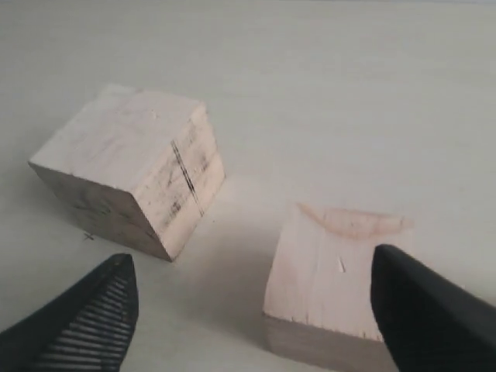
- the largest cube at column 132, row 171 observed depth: 207 mm.
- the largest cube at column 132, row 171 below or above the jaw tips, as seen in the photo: Above.
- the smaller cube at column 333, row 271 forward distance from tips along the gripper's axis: 41 mm.
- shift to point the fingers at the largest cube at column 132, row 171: Left by 62 mm, up by 1 mm.
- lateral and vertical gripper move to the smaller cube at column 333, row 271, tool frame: Right by 37 mm, down by 26 mm.
